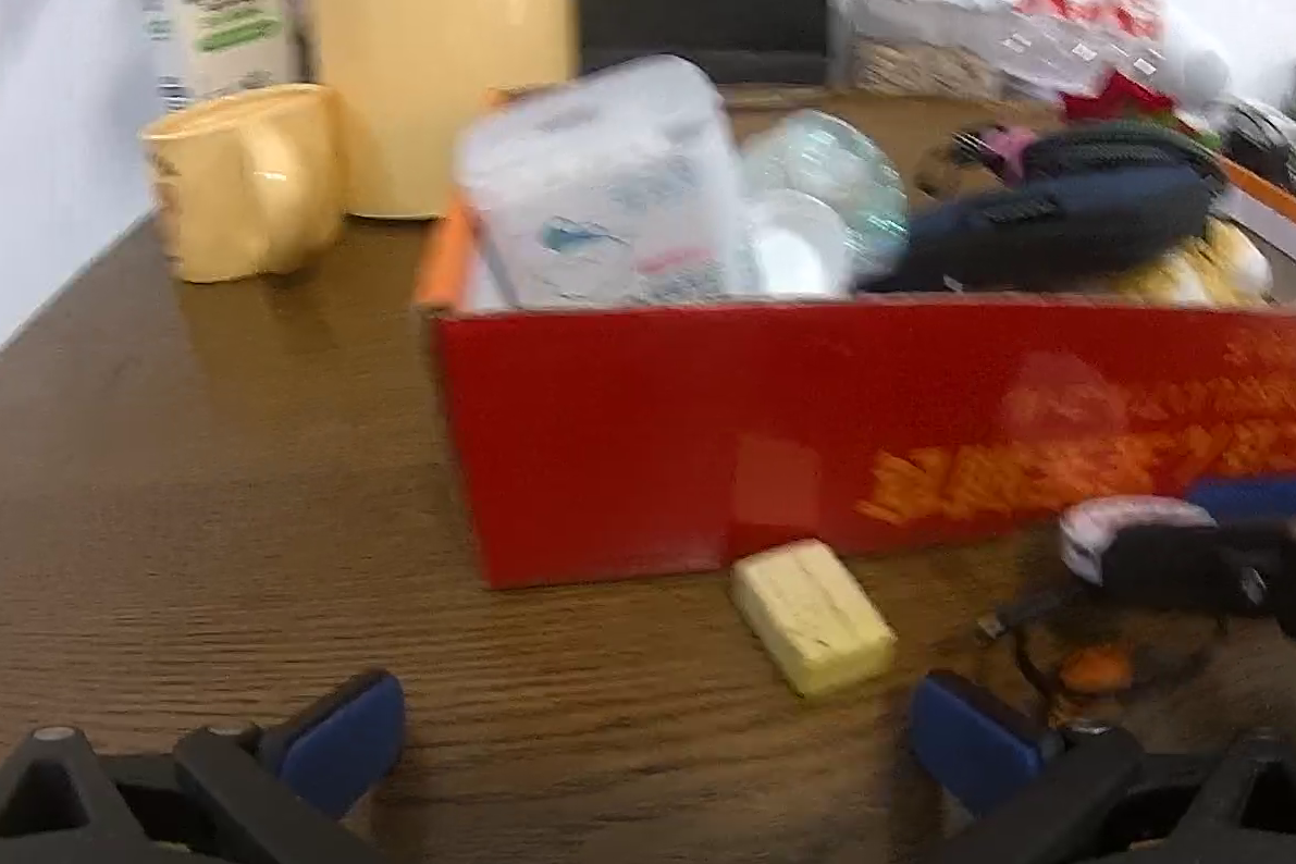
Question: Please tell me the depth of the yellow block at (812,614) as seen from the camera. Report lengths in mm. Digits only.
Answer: 164

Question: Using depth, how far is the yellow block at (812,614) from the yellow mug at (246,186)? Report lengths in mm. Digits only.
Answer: 306

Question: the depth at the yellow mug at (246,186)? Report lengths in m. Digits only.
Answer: 0.313

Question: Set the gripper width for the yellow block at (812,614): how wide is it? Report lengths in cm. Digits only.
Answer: 2.5

